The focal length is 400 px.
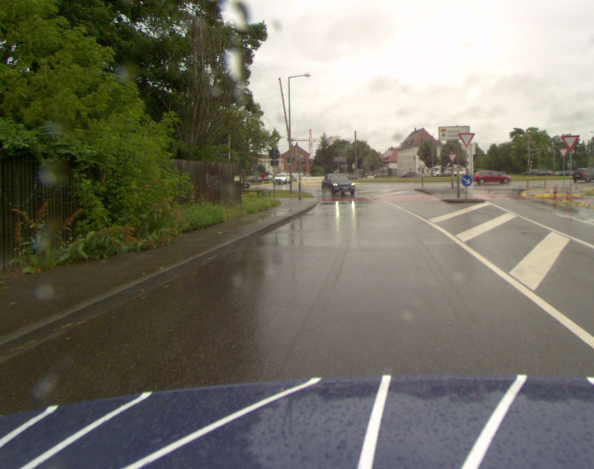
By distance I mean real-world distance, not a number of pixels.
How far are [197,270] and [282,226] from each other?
6.15m

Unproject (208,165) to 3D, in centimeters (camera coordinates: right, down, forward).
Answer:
(-289, -247, 1487)

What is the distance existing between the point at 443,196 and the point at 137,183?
772 inches

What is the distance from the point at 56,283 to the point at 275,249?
159 inches

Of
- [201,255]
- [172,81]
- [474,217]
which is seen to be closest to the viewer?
[201,255]

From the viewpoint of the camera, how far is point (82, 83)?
1124 cm

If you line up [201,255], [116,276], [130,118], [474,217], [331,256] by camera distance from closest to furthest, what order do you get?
[116,276], [331,256], [201,255], [130,118], [474,217]

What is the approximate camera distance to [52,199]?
8.55 metres

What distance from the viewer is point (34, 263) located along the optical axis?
8.32 meters

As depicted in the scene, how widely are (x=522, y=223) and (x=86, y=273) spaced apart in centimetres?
1105

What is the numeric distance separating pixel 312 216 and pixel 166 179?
287 inches

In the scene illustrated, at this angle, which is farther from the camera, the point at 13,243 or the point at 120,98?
the point at 120,98

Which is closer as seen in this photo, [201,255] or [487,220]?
[201,255]

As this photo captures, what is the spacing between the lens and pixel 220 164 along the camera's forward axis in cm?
1619

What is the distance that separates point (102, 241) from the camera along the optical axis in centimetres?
834

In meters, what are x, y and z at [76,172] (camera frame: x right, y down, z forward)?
(-4.02, -1.25, 8.67)

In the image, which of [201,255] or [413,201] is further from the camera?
[413,201]

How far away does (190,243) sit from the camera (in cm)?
1137

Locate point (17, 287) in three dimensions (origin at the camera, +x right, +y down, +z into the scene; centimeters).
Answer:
(-402, 70, 733)

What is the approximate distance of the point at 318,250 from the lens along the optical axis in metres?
9.31

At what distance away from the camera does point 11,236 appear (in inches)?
283

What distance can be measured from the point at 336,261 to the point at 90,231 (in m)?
4.81

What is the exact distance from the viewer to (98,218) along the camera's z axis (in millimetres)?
9099
